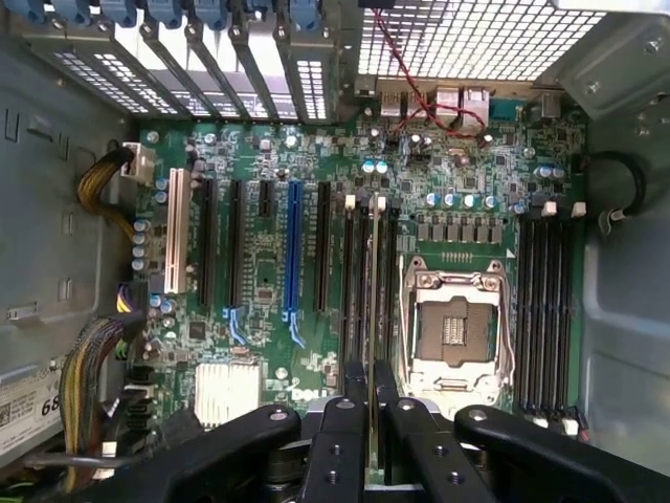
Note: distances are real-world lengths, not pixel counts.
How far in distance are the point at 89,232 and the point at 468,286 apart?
0.250 m

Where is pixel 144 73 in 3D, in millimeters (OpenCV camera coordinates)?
(-103, -99, 223)

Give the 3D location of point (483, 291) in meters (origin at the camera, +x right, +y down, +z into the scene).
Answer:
(0.103, 0.025, 0.285)

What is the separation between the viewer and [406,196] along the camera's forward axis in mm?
293

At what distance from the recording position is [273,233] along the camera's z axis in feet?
0.965

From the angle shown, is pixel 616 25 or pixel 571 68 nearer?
pixel 616 25

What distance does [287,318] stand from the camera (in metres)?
0.278

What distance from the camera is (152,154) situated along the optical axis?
0.290 metres

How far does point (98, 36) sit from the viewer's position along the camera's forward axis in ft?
0.610

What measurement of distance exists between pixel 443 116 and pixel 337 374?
18.9cm

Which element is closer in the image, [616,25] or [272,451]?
[272,451]

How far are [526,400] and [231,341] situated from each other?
21.2 centimetres

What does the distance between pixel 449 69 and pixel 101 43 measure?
187mm

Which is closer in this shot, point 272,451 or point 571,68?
point 272,451

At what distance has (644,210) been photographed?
9.47 inches

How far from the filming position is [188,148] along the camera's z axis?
28.2 cm

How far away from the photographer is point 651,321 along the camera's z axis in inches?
9.09

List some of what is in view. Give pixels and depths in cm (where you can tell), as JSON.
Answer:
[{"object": "ram", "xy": [372, 272]}, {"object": "square socket", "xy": [452, 330], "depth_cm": 29.0}]
